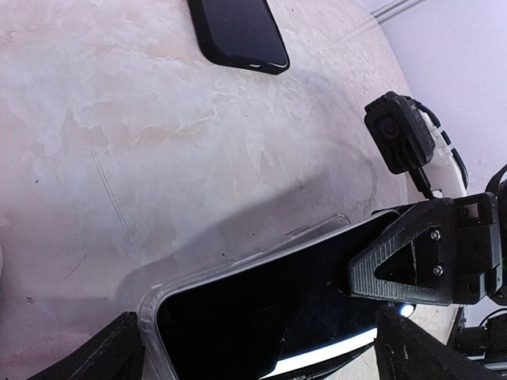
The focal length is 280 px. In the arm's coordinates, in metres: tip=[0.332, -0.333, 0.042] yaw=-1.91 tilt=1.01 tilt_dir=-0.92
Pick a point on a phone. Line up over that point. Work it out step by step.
Phone: at (236, 31)
Where the gripper would land: (237, 325)
Error right in the image ~ 0.003 m
Error up in the image ~ 0.173 m
Image right, in the arm's axes = (cos(yaw), sin(yaw)) = (cos(-1.91), sin(-1.91)) = (-0.333, -0.943)
Image up, in the arm's axes = (-sin(yaw), cos(yaw)) = (0.943, -0.333)
Move = error right * image right + error up * image up = 0.003 * (-0.333, -0.943) + 0.173 * (0.943, -0.333) = (0.162, -0.060) m
New position = tip + move = (0.332, -0.333) + (0.162, -0.060) = (0.494, -0.393) m
Distance to move = sqrt(0.162**2 + (-0.060)**2) = 0.173 m
Lined up before the move (within 0.02 m)? 0.173 >= 0.02, so no
